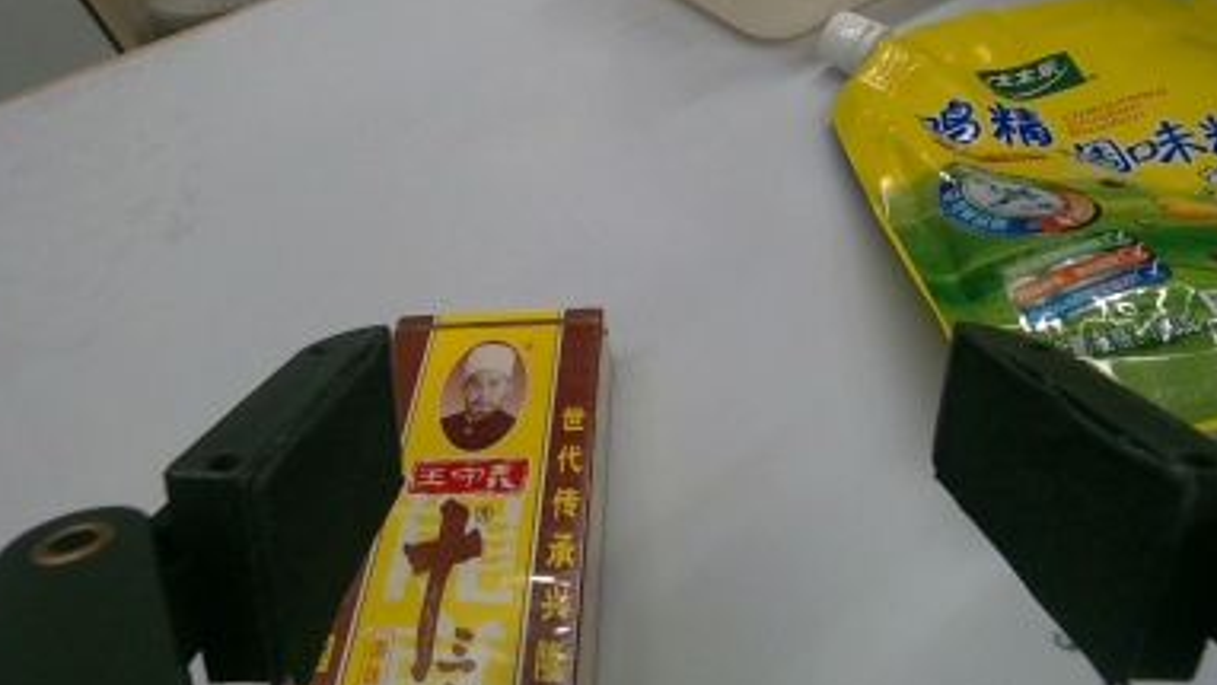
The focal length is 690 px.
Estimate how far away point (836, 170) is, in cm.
24.4
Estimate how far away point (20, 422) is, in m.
0.222
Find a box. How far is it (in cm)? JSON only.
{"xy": [466, 619], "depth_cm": 14.0}
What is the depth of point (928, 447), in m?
0.174
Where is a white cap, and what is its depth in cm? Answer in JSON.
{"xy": [852, 33], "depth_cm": 26.3}
